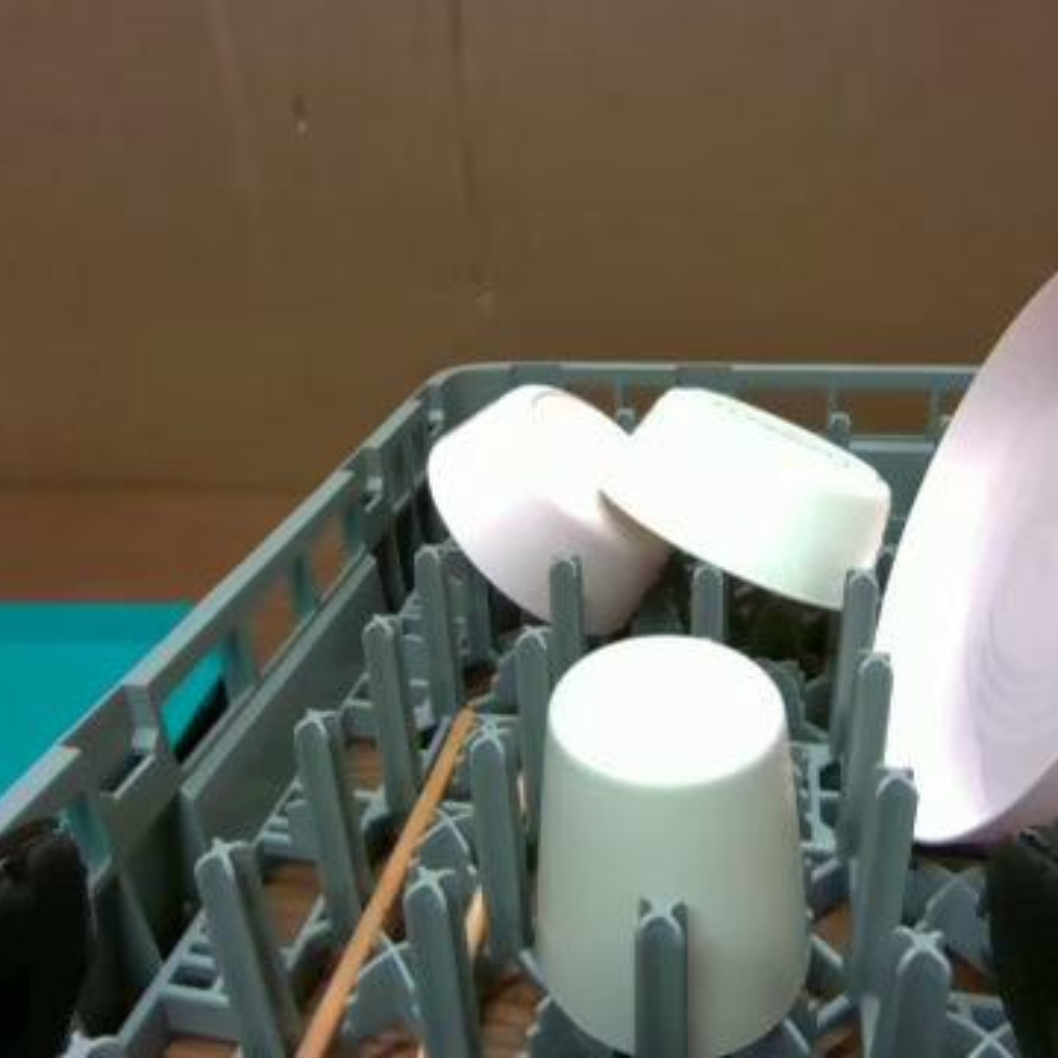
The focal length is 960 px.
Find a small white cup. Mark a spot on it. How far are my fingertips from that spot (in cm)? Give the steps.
Where the fingertips would meet: pixel (536, 874), depth ≈ 9.5 cm
Small white cup: pixel (668, 812), depth ≈ 20.2 cm
Forward = object depth − fingertip depth = 20.2 − 9.5 = 10.7 cm
Right of the fingertips ≈ 2.8 cm
Down from the fingertips ≈ 2.6 cm
Distance = √(forward² + right² + down²) = √(10.7² + 2.8² + 2.6²) = 11.4 cm
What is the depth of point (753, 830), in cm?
20.8
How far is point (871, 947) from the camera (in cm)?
24.9
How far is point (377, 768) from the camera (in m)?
0.387
